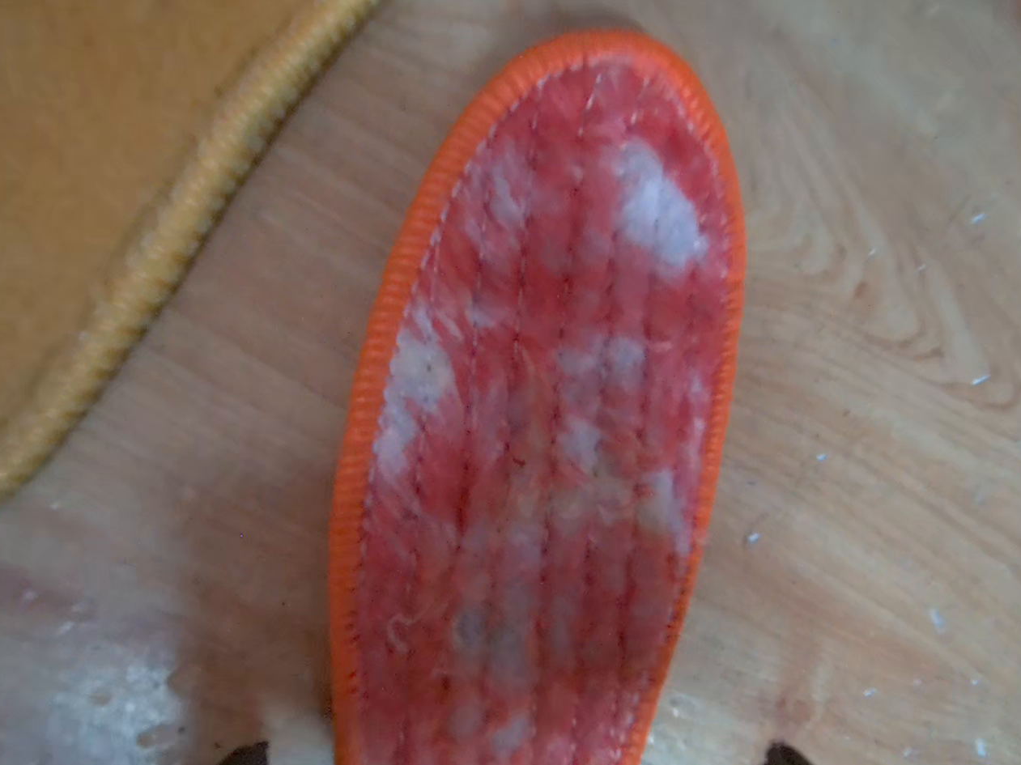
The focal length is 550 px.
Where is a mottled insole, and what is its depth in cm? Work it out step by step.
Location: (544, 383)
Opposite edges: (339, 472), (701, 538)
Apparent span = √((701 − 339)² + (538 − 472)²) = 368 px
Actual span ≈ 7.0 cm
Distance from the camera = focal length × actual span / apparent span = 550 × 7.0 / 368 = 10.5 cm
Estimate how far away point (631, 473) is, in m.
0.103
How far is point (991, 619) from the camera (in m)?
0.143
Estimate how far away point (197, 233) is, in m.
0.084
